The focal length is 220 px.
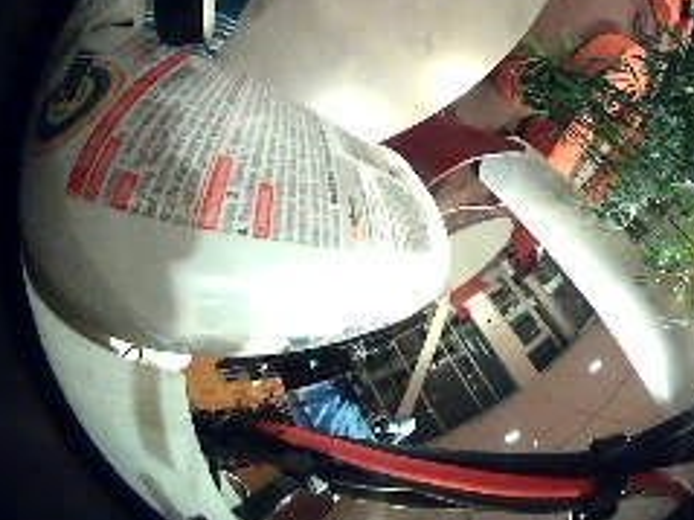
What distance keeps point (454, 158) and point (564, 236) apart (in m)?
1.032

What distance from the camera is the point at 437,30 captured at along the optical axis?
7.14 inches

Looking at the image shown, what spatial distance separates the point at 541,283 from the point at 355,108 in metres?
5.069

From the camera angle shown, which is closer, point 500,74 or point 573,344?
point 500,74

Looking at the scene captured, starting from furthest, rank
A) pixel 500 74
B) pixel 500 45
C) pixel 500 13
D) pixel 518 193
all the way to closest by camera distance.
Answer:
pixel 518 193, pixel 500 74, pixel 500 45, pixel 500 13

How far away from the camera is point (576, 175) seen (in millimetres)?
1586

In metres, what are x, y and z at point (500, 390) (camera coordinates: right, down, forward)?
(2.618, 2.717, 3.277)

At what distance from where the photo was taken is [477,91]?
98.5cm

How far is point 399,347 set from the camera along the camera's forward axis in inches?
174.62

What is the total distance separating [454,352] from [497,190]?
383.2 cm

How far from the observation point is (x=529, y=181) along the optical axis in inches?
40.40

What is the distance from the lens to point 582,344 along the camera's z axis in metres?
2.440

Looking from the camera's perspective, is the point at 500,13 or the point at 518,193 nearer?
the point at 500,13

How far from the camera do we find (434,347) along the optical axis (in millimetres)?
3631

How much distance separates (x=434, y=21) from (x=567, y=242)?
1310 millimetres

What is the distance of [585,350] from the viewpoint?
7.774ft

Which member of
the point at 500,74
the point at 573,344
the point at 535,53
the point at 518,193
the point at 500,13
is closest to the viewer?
the point at 500,13

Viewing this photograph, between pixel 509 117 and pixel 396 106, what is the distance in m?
1.810

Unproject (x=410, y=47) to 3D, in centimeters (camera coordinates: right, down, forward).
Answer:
(6.8, -29.4, 20.6)

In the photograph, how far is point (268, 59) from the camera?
0.648 ft

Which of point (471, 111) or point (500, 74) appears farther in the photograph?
point (471, 111)

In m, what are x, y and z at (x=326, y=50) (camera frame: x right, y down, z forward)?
(-0.047, -0.252, 0.201)

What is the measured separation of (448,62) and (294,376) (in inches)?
48.33
